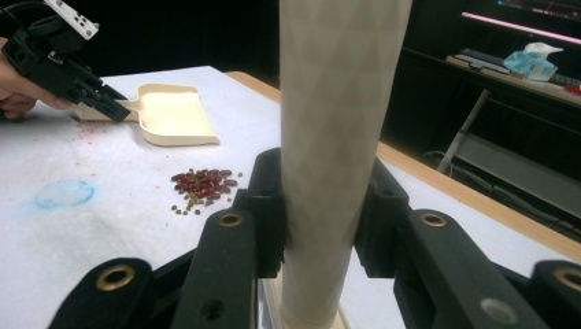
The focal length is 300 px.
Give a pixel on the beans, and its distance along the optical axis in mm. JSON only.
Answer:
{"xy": [203, 184], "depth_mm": 353}

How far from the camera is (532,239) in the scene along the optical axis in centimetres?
41.8

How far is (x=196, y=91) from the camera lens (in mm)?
536

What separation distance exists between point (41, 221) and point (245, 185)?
199 millimetres

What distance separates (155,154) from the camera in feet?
1.26

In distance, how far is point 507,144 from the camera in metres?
1.45

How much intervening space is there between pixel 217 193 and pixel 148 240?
0.300 ft

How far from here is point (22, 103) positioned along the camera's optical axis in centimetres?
36.4

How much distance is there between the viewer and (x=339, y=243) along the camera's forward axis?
0.08 meters

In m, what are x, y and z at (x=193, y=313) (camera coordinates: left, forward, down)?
(0.015, 0.046, 0.023)

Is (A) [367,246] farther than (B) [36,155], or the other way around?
(B) [36,155]

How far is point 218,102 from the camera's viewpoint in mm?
550

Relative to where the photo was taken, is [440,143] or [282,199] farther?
[440,143]

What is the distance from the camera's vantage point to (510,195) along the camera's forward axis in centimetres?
167.7

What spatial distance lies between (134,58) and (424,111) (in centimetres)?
151.2

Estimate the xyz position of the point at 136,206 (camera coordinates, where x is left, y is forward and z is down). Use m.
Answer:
(0.158, 0.305, 0.043)

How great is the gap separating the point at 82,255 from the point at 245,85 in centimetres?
51.7

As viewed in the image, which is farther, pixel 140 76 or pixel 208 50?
pixel 208 50
